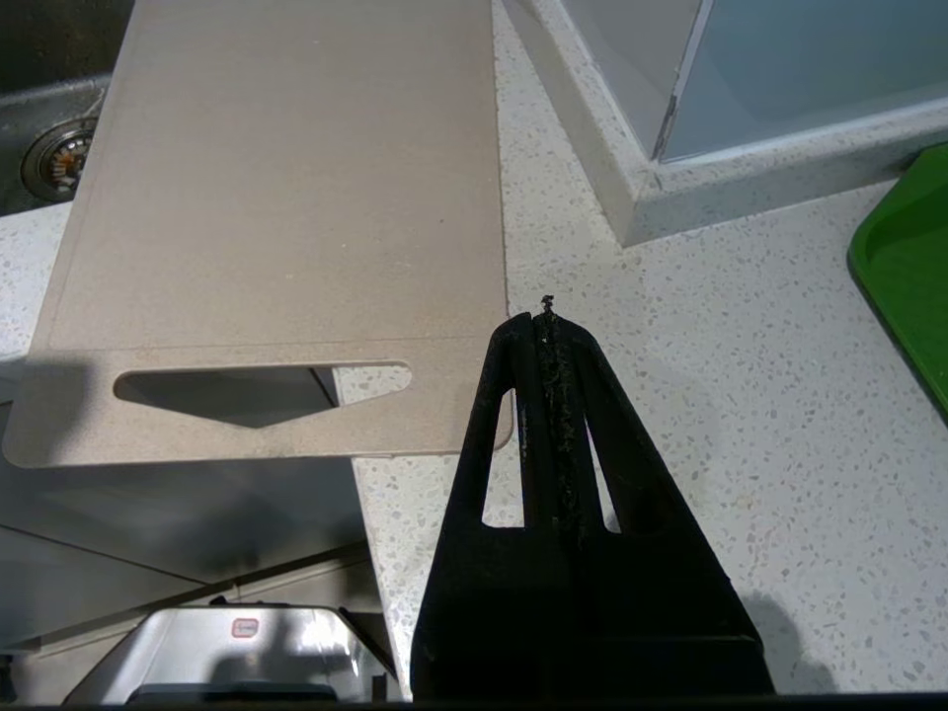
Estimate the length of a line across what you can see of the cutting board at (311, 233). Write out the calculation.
Physical size ≈ 26.2 cm
Edges: (65, 233), (502, 233)
Size in the image = 502 − 65 = 437 px
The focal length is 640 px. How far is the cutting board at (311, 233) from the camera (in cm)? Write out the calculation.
Distance from the camera = focal length × physical size ÷ size in the image = 640 × 26.2 ÷ 437 = 38.4 cm
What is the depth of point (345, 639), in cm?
86.2
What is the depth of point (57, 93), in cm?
69.7
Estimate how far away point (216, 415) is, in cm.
34.1
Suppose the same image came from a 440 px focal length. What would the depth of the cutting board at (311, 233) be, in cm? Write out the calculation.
Distance from the camera = focal length × physical size ÷ size in the image = 440 × 26.2 ÷ 437 = 26.4 cm
